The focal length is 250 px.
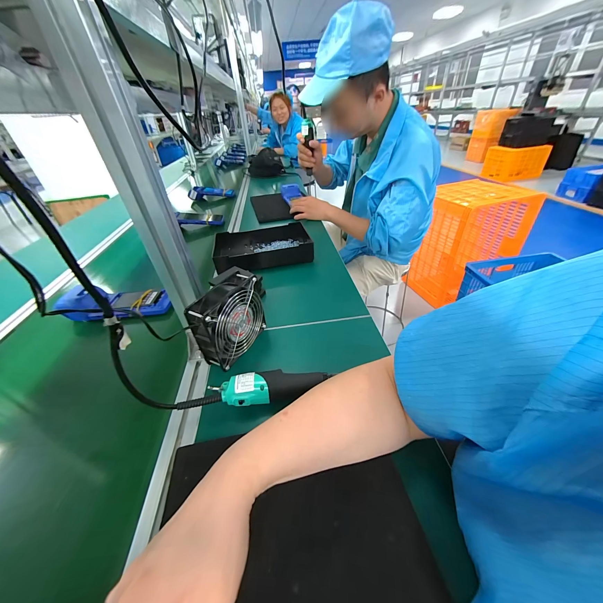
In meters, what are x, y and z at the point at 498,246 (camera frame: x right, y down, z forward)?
(1.136, -0.315, 1.461)

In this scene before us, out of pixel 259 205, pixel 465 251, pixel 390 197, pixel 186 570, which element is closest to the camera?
pixel 186 570

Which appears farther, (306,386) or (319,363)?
(319,363)

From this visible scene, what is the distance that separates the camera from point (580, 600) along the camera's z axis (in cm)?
13.4

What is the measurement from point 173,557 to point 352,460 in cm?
16.5

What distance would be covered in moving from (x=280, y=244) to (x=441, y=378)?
60.4 cm

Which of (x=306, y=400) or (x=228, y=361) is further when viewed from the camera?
(x=228, y=361)

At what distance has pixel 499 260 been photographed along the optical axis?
1.226m

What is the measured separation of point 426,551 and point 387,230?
2.454 feet

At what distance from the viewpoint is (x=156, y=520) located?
25.8cm

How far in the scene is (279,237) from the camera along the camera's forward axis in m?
0.766

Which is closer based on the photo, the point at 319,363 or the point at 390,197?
the point at 319,363

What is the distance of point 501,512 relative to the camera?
20.6cm

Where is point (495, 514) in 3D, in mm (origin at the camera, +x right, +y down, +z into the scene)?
(160, 175, 209)

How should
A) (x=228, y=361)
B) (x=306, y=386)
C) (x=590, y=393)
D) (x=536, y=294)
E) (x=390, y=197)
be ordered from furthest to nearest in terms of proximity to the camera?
(x=390, y=197), (x=228, y=361), (x=306, y=386), (x=536, y=294), (x=590, y=393)

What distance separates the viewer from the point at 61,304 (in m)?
0.519

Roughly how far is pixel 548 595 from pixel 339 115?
35.26 inches

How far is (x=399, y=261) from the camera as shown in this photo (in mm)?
1032

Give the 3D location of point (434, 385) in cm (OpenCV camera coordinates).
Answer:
(12.1, 7.6, 23.2)

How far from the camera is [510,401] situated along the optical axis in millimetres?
180

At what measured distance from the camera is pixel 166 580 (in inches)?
5.78

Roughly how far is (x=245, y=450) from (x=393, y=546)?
0.173 meters

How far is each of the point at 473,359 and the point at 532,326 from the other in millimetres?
47
